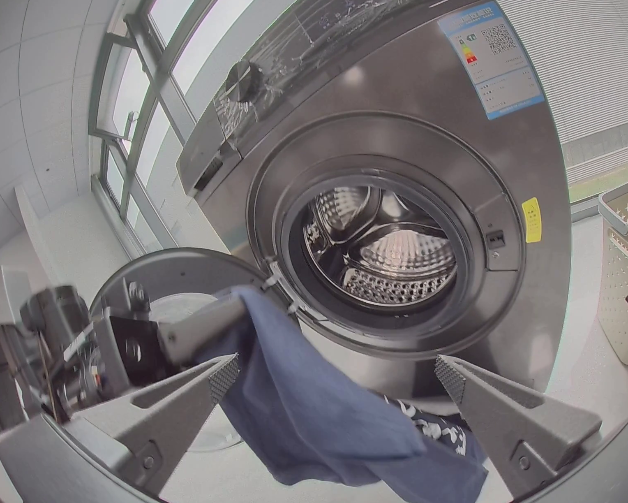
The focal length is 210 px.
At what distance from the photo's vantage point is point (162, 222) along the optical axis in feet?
7.22

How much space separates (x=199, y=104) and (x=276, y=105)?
1.50 m

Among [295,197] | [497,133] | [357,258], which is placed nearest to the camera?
[497,133]

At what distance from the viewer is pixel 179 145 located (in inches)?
54.80

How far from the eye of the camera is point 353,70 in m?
0.18

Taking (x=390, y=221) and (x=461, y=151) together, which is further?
(x=390, y=221)

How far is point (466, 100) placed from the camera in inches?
5.75

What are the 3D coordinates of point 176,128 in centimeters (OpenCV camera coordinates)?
(-96.1, -83.5, 121.0)

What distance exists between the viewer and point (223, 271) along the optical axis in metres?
0.38

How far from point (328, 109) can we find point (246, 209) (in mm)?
228

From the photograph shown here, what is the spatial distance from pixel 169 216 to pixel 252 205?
2.33 meters

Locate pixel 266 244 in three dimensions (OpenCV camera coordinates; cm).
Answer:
(-9.2, -1.4, 41.2)

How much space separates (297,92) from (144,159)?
8.301 ft

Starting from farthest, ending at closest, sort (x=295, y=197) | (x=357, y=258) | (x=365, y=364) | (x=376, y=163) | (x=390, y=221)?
(x=357, y=258) → (x=390, y=221) → (x=365, y=364) → (x=295, y=197) → (x=376, y=163)

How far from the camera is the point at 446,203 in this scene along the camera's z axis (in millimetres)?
218

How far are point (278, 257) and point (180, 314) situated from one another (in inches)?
8.14

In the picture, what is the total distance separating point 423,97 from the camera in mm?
165

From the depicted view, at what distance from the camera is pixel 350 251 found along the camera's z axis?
696 mm

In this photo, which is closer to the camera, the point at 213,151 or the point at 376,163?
the point at 376,163

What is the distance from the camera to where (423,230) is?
527 millimetres

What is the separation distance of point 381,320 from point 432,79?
16.12 inches

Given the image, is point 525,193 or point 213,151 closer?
point 525,193

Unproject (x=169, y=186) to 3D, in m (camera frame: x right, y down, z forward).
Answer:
(-1.400, -0.616, 1.797)
